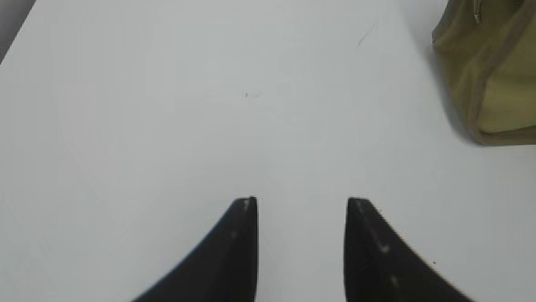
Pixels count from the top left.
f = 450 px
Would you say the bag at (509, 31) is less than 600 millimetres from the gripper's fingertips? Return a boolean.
True
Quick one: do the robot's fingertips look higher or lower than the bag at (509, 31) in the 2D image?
Lower
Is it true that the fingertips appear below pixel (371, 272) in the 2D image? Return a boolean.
False
